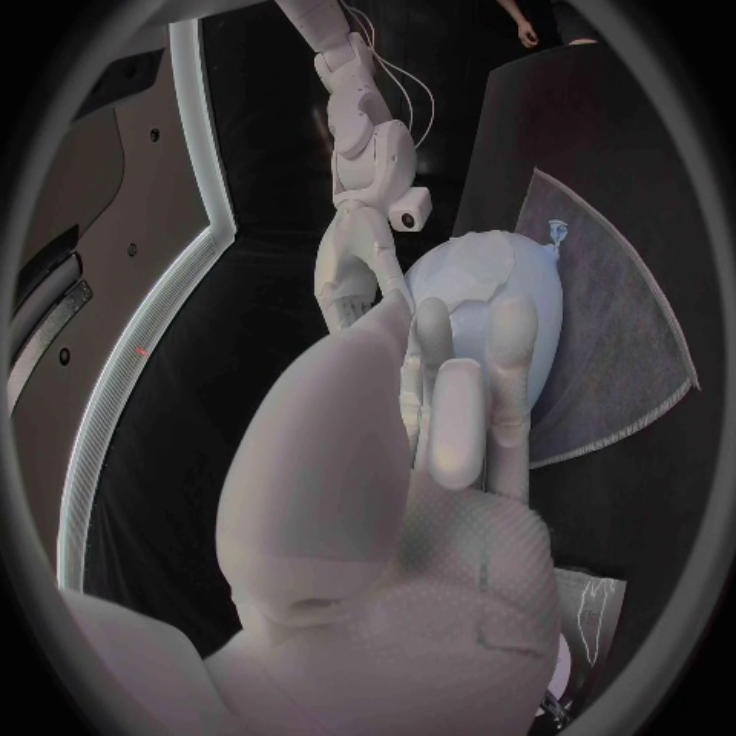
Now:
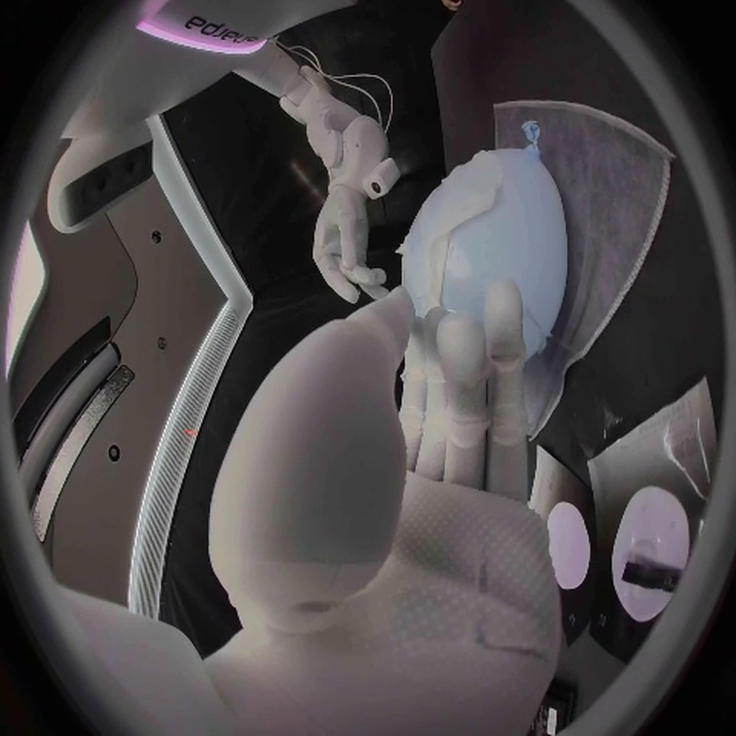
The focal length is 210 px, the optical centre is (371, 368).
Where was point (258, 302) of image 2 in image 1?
[240, 238]
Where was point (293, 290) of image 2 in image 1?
[278, 239]
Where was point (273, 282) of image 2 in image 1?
[260, 223]
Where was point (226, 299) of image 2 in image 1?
[208, 223]
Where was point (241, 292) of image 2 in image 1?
[226, 220]
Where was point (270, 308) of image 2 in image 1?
[250, 249]
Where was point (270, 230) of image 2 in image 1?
[271, 170]
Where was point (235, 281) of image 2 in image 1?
[222, 207]
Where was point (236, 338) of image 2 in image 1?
[209, 266]
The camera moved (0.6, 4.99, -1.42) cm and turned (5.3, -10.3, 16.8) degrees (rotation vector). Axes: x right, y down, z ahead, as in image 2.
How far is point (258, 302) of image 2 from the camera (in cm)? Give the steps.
In image 1: (240, 238)
Lens distortion: too large to triangulate
Depth ≈ 167.3 cm
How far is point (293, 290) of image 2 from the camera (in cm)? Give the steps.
In image 1: (278, 239)
Lens distortion: too large to triangulate
Depth ≈ 151.8 cm
